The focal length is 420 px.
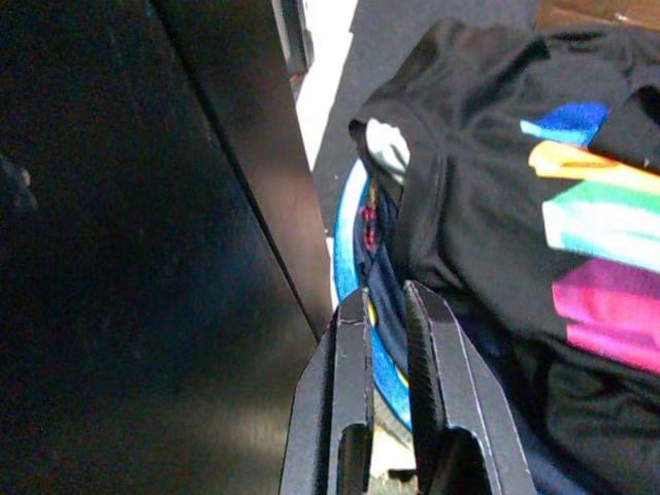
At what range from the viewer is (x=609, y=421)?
16.9cm

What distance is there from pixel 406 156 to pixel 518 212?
0.07m

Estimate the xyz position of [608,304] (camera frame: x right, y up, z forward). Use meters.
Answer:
(0.109, -0.022, 0.166)

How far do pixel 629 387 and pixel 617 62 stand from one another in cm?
21.1

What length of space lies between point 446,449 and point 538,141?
193 mm

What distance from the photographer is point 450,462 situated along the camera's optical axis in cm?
7.0

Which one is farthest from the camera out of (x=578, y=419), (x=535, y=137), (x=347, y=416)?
(x=535, y=137)

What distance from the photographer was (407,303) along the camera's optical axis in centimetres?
9.9

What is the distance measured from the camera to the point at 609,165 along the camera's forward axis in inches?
7.60

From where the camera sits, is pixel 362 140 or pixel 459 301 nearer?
pixel 459 301

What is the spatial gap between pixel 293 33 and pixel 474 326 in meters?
0.95

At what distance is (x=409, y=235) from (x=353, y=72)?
3.046 ft

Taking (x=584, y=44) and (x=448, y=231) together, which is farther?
(x=584, y=44)

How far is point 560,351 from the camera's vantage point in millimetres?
170

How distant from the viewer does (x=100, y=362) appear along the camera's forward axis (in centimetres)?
11.0

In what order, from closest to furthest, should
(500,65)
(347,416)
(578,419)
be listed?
1. (347,416)
2. (578,419)
3. (500,65)

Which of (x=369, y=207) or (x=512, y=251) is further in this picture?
(x=369, y=207)

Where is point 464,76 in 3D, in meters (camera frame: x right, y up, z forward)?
(0.082, 0.110, 0.266)

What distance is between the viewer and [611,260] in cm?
16.8

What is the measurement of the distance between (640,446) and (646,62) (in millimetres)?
235

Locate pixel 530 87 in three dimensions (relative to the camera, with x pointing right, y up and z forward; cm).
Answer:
(12.2, 10.2, 26.1)

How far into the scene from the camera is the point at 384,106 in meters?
0.28

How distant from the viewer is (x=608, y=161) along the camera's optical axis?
0.20 meters
